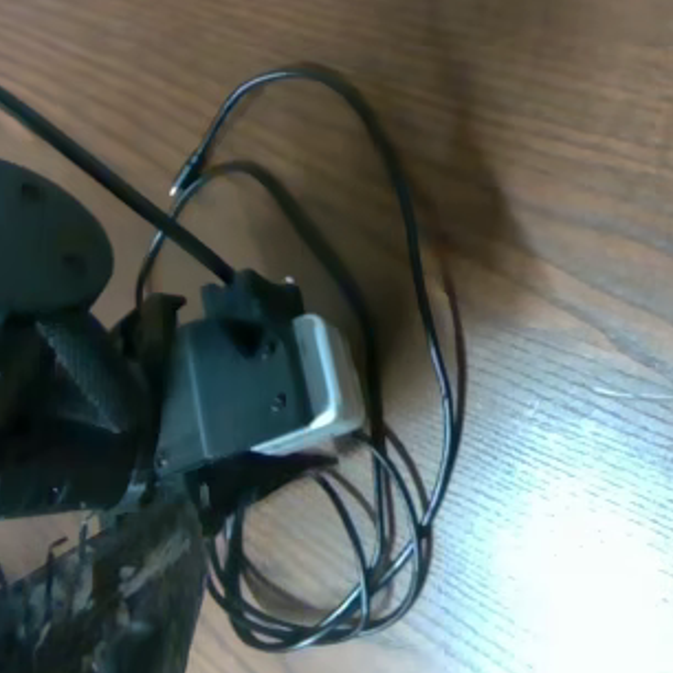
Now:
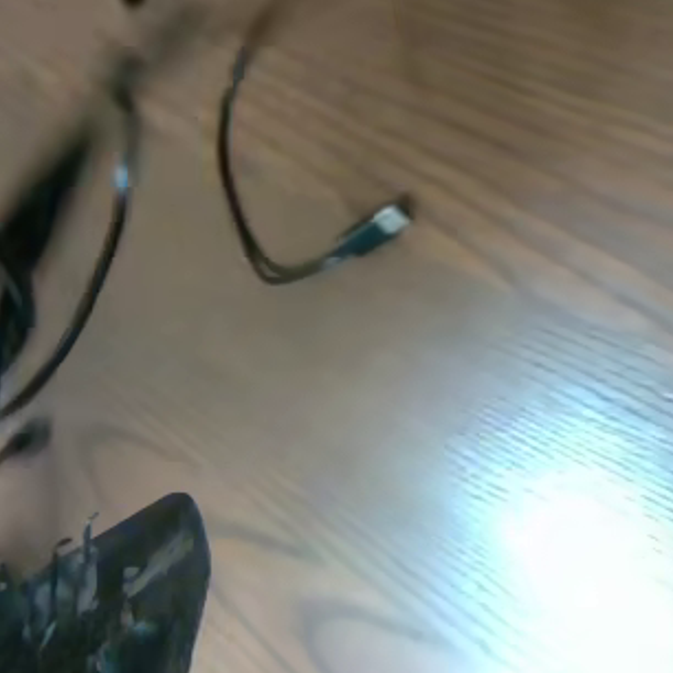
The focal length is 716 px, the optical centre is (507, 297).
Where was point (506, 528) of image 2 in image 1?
[460, 531]
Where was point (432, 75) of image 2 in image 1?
[368, 101]
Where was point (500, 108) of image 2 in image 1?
[431, 128]
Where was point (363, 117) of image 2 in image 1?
[308, 144]
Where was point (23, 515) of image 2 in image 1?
[6, 552]
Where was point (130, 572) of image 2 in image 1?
on the gripper
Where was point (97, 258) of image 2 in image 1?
hidden
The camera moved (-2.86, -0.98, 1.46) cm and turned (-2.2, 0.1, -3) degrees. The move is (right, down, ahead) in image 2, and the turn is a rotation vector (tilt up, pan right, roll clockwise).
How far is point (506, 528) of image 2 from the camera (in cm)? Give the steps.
Match in image 1: (460, 531)
Lens distortion: small
Without the rotation = (460, 531) rotated by (2.2, -0.1, 3) degrees = (448, 498)
Parallax in x = 448 - 506 = -58 px
Pixels from centre = 448 - 507 = -59 px
Depth = (focal length * move right - pixels from centre * move ahead) / parallax = (716 * (-2.86) - (-59) * 1.46) / (-58) = (-2047.76 - (-86.14)) / (-58) = -1961.62 / (-58) = 33.8 cm
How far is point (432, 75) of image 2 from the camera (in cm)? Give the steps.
Match in image 1: (368, 101)
Lens distortion: small
Without the rotation = (368, 101) rotated by (2.2, -0.1, 3) degrees = (376, 64)
Parallax in x = 376 - 432 = -56 px
Pixels from centre = 376 - 507 = -131 px
Depth = (focal length * move right - pixels from centre * move ahead) / parallax = (716 * (-2.86) - (-131) * 1.46) / (-56) = (-2047.76 - (-191.26)) / (-56) = -1856.5 / (-56) = 33.2 cm
